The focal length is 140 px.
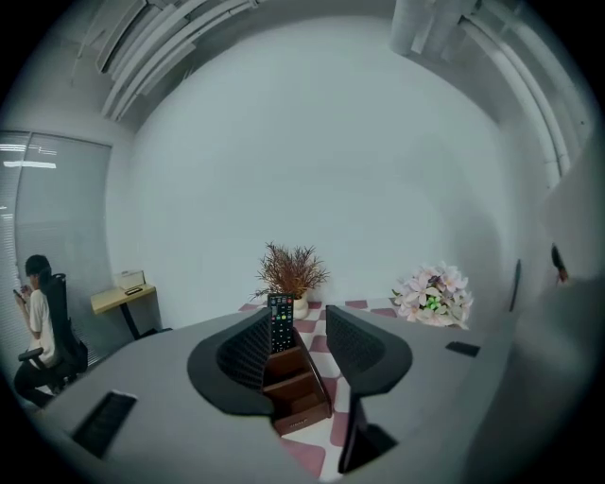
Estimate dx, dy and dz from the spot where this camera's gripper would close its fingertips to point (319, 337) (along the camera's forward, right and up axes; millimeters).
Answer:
(256, 45, -231)

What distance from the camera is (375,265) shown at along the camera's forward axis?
497mm

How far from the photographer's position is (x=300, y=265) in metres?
0.501

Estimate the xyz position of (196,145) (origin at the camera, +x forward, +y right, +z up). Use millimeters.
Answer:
(628, -616, 556)

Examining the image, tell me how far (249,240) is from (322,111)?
0.635 m

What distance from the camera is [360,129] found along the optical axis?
0.447 metres

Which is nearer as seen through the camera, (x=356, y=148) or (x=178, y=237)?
(x=356, y=148)

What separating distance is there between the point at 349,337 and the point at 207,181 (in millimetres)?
835

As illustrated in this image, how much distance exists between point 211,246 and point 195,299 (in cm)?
42.4

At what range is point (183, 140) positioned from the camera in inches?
25.67

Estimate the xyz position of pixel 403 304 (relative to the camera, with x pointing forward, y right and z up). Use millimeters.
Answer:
(278, 238, -153)

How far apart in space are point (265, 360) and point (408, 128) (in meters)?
0.770

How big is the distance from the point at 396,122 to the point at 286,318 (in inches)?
29.58

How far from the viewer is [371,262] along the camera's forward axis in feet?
1.636

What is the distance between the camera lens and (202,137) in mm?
613

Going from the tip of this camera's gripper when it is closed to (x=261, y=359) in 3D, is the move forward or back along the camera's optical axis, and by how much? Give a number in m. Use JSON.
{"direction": "back", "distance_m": 0.023}

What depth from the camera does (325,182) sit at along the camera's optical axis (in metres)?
0.502

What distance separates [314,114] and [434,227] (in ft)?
2.139

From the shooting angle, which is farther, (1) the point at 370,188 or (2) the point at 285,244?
(2) the point at 285,244

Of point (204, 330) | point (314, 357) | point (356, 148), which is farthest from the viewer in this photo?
point (356, 148)

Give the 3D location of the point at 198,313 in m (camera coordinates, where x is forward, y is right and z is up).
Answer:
(0.773, -0.695, -0.492)

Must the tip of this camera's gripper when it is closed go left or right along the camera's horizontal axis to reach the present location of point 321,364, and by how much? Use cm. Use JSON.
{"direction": "right", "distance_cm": 3.9}

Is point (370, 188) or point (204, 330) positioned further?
point (370, 188)

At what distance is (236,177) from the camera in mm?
583

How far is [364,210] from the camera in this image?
1.583 feet

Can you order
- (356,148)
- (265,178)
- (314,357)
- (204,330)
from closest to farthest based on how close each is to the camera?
(204,330), (314,357), (356,148), (265,178)

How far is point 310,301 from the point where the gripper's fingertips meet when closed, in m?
0.513
